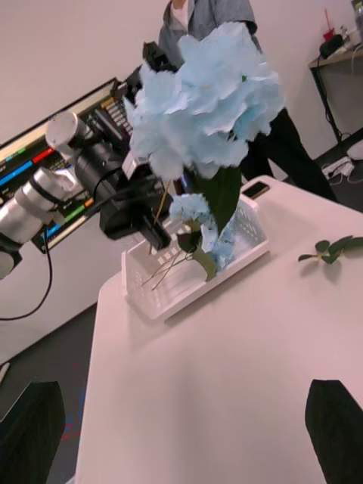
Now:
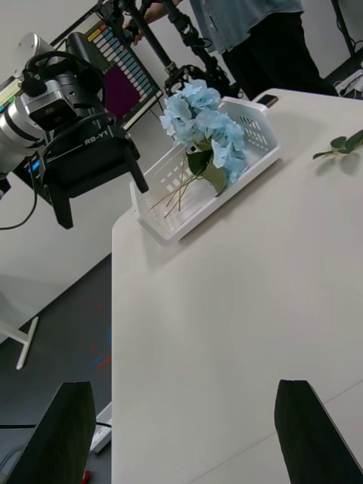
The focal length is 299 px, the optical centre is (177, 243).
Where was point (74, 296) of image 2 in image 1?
[51, 345]
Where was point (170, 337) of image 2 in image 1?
[144, 433]
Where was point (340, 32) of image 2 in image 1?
[329, 123]
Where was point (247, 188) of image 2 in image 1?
[235, 275]
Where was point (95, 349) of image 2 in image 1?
[65, 409]
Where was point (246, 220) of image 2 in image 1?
[231, 310]
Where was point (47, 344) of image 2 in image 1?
[13, 397]
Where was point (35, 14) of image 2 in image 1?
[56, 80]
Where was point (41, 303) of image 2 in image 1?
[15, 349]
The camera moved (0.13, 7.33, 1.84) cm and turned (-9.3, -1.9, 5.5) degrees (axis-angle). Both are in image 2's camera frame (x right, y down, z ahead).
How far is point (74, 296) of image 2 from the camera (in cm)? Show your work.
Match in image 1: (51, 345)
Lens distortion: small
With the camera's turn undone = (51, 345) rotated by (9.3, 1.9, -5.5) degrees = (75, 303)
Disparity in y = 303 − 296 = 7 px, too small to triangulate
Depth by eye ≈ 276.4 cm
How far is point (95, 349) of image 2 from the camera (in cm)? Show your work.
Match in image 1: (65, 409)
Lens distortion: small
With the camera's turn undone = (65, 409) rotated by (9.3, 1.9, -5.5) degrees = (97, 357)
Disparity in y = 357 − 349 = 8 px, too small to triangulate
Depth by eye ≈ 202.5 cm
